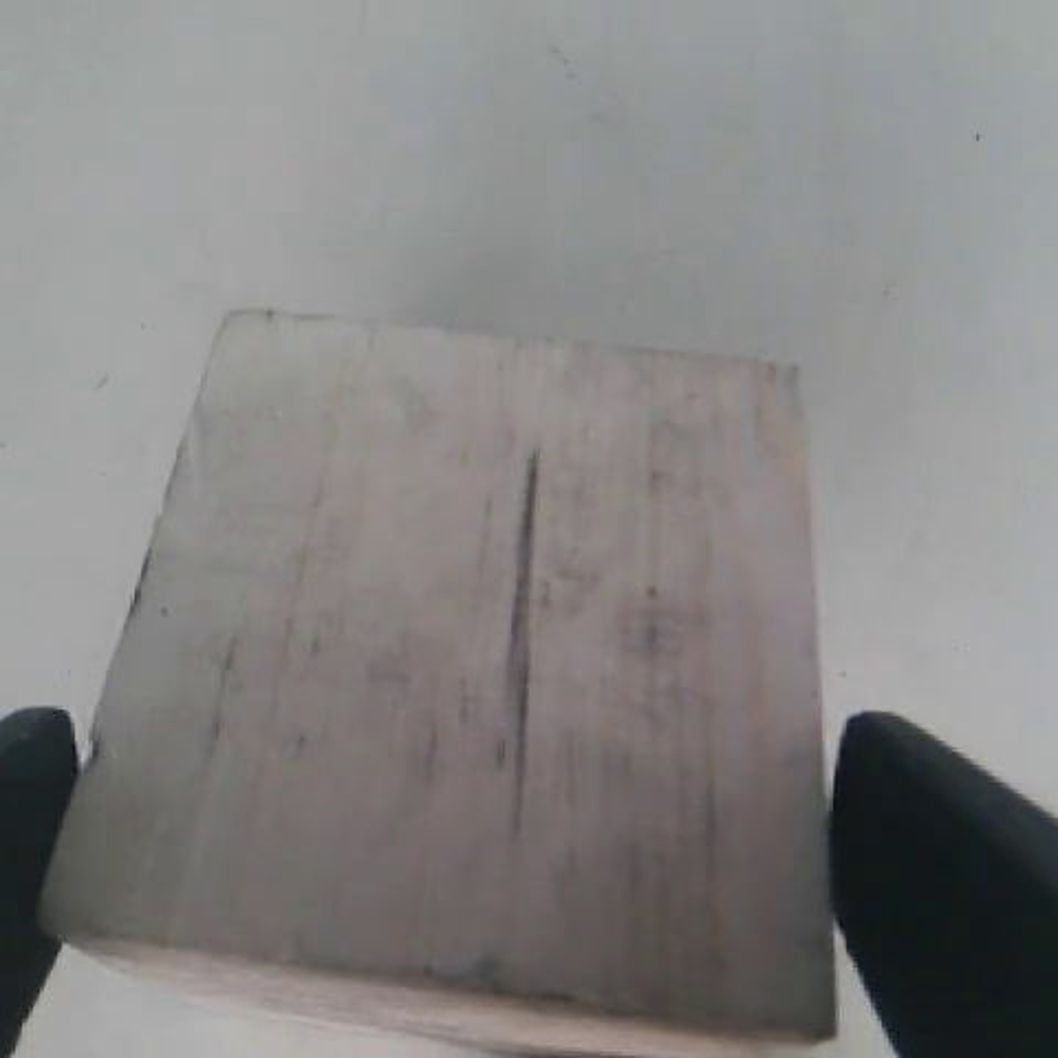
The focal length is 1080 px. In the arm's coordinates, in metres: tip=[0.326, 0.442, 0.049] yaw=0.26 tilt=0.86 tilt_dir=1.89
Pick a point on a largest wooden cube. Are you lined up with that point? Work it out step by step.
Largest wooden cube: pixel (481, 640)
Spot straight below the gripper: (450, 774)
Error right in the image ≈ 0.004 m
Error up in the image ≈ 0.014 m
Image right, in the arm's axes = (cos(yaw), sin(yaw)) = (cos(0.26), sin(0.26)) = (0.966, 0.257)
Image up, in the arm's axes = (-sin(yaw), cos(yaw)) = (-0.257, 0.966)
Move = error right · image right + error up · image up = 0.004 · (0.966, 0.257) + 0.014 · (-0.257, 0.966) = (0.000, 0.015) m
Target = tip + move = (0.326, 0.442) + (0.000, 0.015) = (0.326, 0.457) m
Distance to move = √(0.000² + 0.015²) = 0.015 m
Lined up (within 0.02 m)? 0.015 < 0.02, so yes
